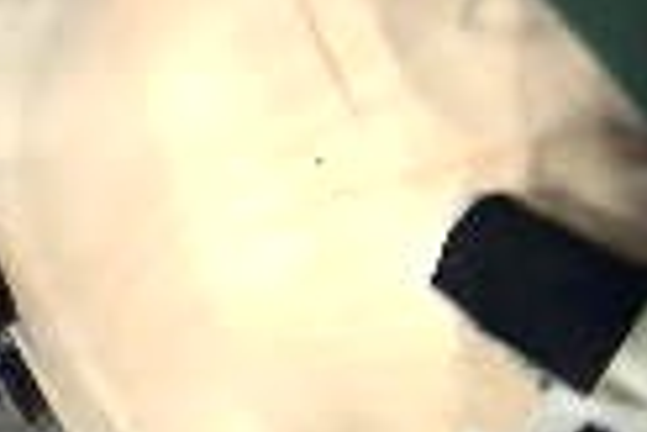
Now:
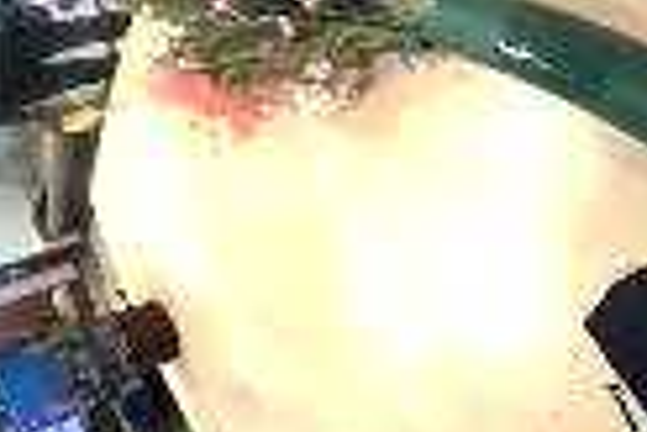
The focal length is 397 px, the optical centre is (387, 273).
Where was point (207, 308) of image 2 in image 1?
[19, 256]
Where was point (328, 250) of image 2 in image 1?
[178, 108]
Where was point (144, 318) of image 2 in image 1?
out of view
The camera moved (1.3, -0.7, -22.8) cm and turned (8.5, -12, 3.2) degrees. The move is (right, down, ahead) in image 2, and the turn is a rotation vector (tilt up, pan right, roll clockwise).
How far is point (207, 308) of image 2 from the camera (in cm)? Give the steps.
Match in image 1: (19, 256)
Lens distortion: too large to triangulate
Estimated depth ≈ 53.2 cm
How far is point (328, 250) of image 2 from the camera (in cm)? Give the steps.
Match in image 1: (178, 108)
Lens distortion: too large to triangulate
Estimated depth ≈ 33.9 cm
